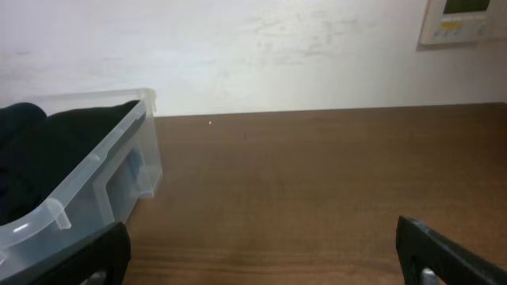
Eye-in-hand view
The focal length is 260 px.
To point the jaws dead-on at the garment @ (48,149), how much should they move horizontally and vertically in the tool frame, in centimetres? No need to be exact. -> Move 19 cm left and 4 cm down.
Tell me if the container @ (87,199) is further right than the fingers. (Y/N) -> N.
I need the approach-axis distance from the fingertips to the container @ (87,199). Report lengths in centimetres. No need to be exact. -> Looks like 11 cm.
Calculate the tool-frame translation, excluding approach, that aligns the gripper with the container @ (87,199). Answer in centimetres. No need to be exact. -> You'd move 14 cm left and 7 cm down.
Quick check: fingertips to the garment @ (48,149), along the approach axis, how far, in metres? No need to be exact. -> 0.14 m ahead.
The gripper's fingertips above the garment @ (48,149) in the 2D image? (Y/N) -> N.
